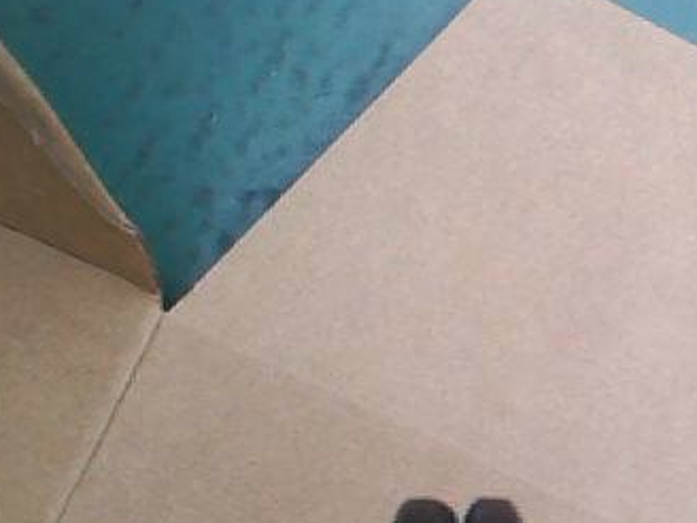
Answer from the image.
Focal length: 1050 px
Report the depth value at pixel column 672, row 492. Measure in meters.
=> 0.214 meters
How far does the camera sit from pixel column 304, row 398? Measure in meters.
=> 0.213 meters
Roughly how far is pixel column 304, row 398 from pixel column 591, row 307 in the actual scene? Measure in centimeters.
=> 6.2 centimeters
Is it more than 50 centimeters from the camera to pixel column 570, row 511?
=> No
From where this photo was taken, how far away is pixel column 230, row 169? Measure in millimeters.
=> 217 millimeters
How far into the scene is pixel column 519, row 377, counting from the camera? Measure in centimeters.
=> 21.4 centimeters
